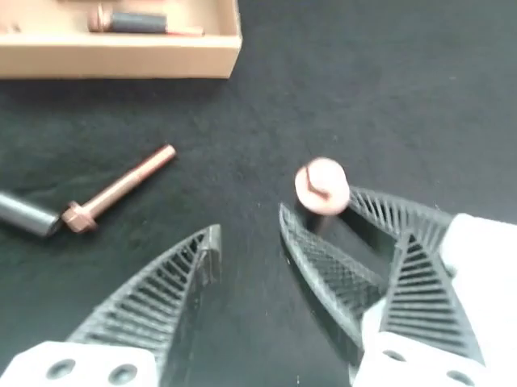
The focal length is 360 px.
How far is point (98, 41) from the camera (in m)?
0.191
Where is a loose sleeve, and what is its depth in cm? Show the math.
Location: (28, 213)
Edge pixels: (21, 228), (32, 203)
Span in pixels = √((32 − 21)² + (228 − 203)²) = 27 px
Physical span ≈ 1.4 cm
Distance from the camera = focal length × physical span ÷ span in pixels = 360 × 1.4 ÷ 27 = 18.7 cm
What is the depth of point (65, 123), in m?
0.208
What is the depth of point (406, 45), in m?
0.254
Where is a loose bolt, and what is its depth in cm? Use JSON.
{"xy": [120, 189], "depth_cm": 20.2}
